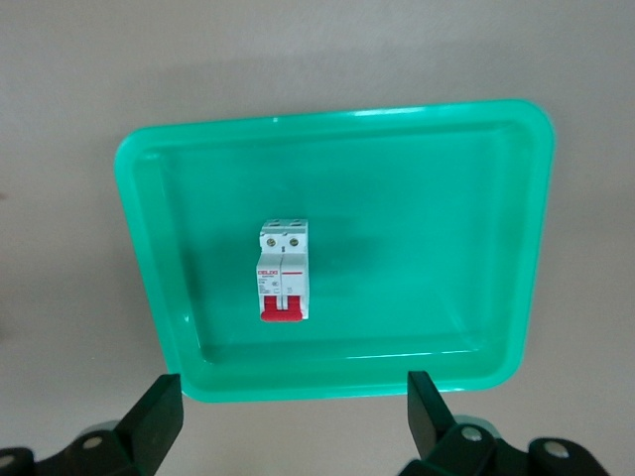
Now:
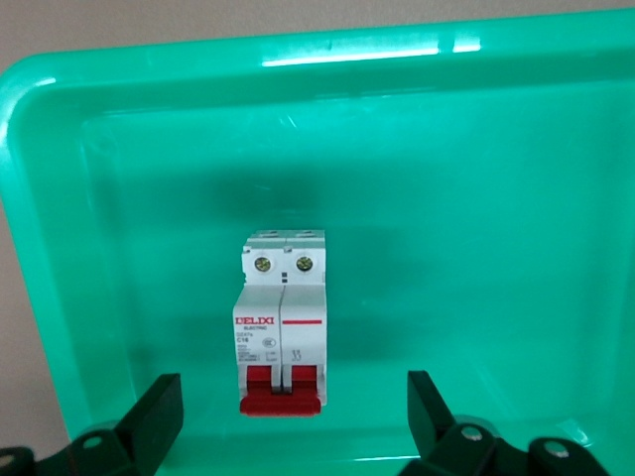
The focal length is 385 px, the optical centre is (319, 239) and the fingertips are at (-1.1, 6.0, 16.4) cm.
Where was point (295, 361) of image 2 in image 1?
[289, 293]
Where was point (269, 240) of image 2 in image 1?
[274, 228]
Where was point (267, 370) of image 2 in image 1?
[274, 298]
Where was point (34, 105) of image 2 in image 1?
[138, 154]
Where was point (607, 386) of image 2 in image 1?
[487, 313]
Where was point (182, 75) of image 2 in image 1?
[222, 138]
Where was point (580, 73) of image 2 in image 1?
[462, 128]
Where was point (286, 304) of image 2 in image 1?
[284, 264]
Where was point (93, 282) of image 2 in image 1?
[170, 249]
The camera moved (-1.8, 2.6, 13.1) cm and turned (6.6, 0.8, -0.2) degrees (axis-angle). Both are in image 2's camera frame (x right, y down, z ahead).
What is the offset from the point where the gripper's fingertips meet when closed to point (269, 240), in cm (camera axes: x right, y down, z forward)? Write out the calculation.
Same point in image 1: (274, 228)
Lens distortion: small
Corrected for the turn = (274, 228) rotated by (-6.6, -0.8, 0.2) degrees = (268, 272)
Disparity in y = 272 − 240 = 32 px
Pixels from centre = 272 − 239 = 33 px
Depth = (focal length × move down − pixels from centre × move ahead) / disparity = (385 × 2.6 − 33 × 13.1) / 32 = (1001 − 432.3) / 32 = 568.7 / 32 = 17.8 cm
Right of the camera = (x − centre x) × depth / focal length = (269 − 319) × 17.8 / 385 = -2.3 cm
Down from the camera = (y − centre y) × depth / focal length = (240 − 239) × 17.8 / 385 = 0.0 cm
From the fingertips = (right, down, depth) − fingertips = (-2.3, 0.0, 17.8) − (-1.1, 6.0, 16.4) = (-1.2, -6.0, 1.4) cm
Between the fingers? no
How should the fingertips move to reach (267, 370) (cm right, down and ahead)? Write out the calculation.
Same point in image 1: (274, 298)
Lens distortion: small
Corrected for the turn = (274, 298) rotated by (-6.6, -0.8, 0.2) degrees = (267, 344)
Disparity in y = 344 − 370 = -26 px
Pixels from centre = 344 − 239 = 105 px
Depth = (focal length × move down − pixels from centre × move ahead) / disparity = (385 × 2.6 − 105 × 13.1) / (-26) = (1001 − 1375.5) / (-26) = -374.5 / (-26) = 14.4 cm
Right of the camera = (x − centre x) × depth / focal length = (267 − 319) × 14.4 / 385 = -1.9 cm
Down from the camera = (y − centre y) × depth / focal length = (370 − 239) × 14.4 / 385 = 4.9 cm
From the fingertips = (right, down, depth) − fingertips = (-1.9, 4.9, 14.4) − (-1.1, 6.0, 16.4) = (-0.8, -1.1, -2.0) cm
Between the fingers? maybe
